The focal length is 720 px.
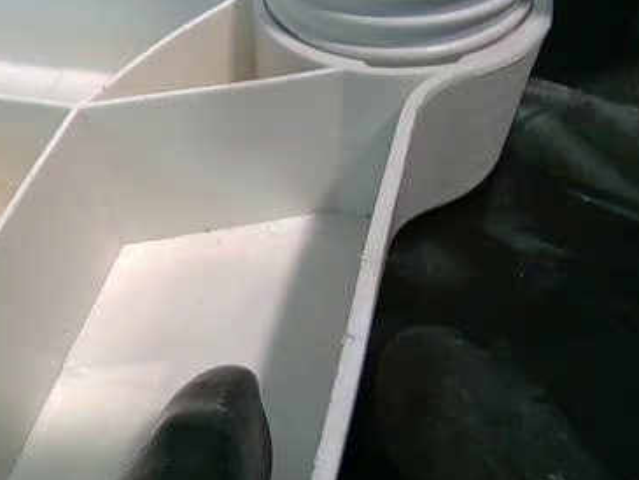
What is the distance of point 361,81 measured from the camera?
140mm

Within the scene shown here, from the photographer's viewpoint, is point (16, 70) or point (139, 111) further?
point (16, 70)

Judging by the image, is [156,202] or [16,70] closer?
[156,202]

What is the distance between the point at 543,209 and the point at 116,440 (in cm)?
10.5

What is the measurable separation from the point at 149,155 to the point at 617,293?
99 mm

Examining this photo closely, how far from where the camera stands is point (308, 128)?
0.481 ft

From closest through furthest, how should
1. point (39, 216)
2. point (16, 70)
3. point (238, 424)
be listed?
1. point (238, 424)
2. point (39, 216)
3. point (16, 70)

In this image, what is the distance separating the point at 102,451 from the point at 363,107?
0.082 meters

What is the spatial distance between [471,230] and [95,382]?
88 mm

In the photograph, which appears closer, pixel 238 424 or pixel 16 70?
pixel 238 424

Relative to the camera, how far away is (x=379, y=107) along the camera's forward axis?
14.3cm

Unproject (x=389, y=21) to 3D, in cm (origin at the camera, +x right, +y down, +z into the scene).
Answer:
(1.2, -3.9, 13.6)

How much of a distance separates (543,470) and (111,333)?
0.353 feet

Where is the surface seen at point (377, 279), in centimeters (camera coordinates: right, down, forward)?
(0.9, 0.6, 11.1)

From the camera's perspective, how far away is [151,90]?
0.157 metres

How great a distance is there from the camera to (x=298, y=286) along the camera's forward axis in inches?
5.68

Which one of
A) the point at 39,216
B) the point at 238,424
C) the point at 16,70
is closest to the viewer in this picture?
the point at 238,424

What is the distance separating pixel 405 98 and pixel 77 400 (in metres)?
0.087

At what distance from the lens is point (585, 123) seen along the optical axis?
183 mm

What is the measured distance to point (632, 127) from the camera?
0.592 feet

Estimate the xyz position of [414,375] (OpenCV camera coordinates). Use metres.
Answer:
(0.011, 0.016, 0.086)

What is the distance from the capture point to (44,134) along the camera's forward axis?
147mm

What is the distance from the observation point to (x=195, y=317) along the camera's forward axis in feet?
0.479
